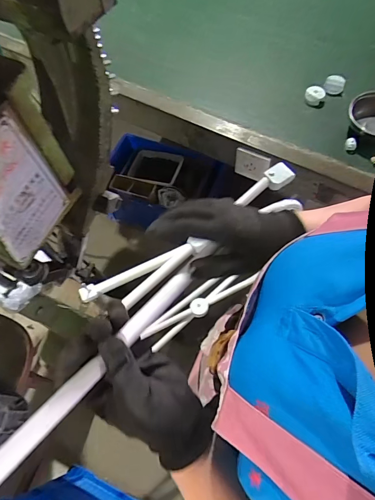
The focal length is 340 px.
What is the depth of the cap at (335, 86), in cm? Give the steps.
Endpoints: (323, 84), (345, 84)
Actual size ~ 5.5 cm
Apparent size = 345 - 323 = 22 px
Distance from the camera = focal length * actual size / apparent size = 340 * 5.5 / 22 = 85.0 cm
